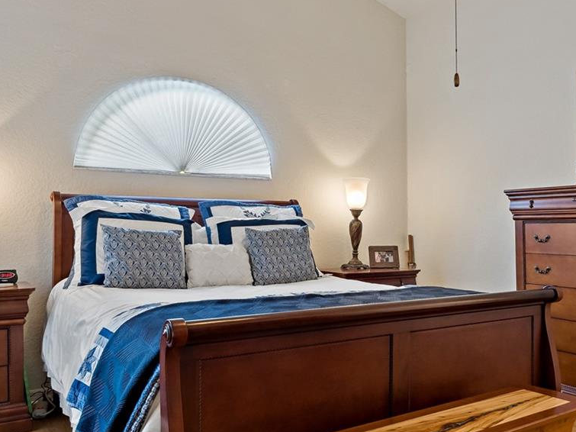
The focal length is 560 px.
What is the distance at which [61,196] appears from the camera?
336cm

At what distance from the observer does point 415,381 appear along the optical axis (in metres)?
1.82

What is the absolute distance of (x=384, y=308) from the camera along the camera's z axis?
1.70m

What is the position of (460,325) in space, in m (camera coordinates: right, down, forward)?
(0.61, 0.39, 1.92)

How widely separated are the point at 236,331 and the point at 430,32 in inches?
147

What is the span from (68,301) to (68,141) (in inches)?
45.2

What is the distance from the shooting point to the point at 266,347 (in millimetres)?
1560

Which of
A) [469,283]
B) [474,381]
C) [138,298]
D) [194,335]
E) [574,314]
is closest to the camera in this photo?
[194,335]

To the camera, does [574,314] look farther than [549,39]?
No

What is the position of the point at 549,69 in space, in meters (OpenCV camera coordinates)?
(1.69, -0.93, 3.50)

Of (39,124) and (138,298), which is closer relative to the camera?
(138,298)

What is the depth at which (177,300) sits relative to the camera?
2.27 metres

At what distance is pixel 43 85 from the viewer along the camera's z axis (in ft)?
11.2

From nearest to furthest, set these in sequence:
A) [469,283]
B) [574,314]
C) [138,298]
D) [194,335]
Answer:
[194,335]
[138,298]
[574,314]
[469,283]

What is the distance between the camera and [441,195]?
435 centimetres

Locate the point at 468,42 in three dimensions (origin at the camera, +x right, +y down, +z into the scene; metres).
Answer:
(1.35, -1.28, 4.11)

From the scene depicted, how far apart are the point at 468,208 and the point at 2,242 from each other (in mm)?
3051

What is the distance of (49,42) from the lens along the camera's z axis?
342 cm

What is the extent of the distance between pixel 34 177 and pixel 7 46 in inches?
28.6

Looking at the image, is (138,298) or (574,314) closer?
(138,298)

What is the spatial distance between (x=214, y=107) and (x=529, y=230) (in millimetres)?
2201

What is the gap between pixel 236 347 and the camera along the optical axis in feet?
4.98

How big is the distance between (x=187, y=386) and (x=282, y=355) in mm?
281
